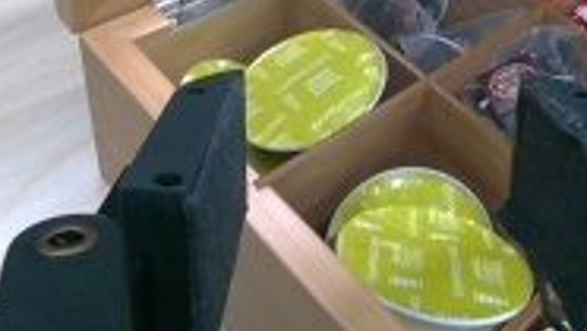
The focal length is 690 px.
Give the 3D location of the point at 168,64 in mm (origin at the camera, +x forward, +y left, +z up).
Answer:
(233, 42, 35)

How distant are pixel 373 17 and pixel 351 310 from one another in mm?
119

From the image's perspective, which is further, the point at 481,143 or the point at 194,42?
the point at 194,42

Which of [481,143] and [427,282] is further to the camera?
[481,143]

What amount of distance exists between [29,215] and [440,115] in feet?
0.51

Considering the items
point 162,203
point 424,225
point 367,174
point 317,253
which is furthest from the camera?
point 367,174

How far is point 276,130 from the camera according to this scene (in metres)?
0.22

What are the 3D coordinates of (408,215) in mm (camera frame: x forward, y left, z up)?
(208, -35, -15)

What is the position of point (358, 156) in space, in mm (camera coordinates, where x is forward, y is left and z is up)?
(215, -20, 3)

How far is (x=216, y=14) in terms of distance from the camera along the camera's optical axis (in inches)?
9.24

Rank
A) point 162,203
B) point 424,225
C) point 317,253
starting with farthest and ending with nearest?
point 424,225, point 317,253, point 162,203

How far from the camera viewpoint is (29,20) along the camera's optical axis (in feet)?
1.06

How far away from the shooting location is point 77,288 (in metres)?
0.06

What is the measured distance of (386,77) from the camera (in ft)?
0.71

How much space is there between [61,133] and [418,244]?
16.2 cm

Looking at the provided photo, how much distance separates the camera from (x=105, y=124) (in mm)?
240

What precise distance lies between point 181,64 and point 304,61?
4.3 cm

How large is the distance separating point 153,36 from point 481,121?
0.356 ft

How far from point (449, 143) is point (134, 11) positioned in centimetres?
11.3

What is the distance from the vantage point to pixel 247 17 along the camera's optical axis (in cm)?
24.5

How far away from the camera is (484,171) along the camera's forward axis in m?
0.22

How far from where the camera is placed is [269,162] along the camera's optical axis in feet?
0.73

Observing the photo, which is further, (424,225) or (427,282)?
(424,225)
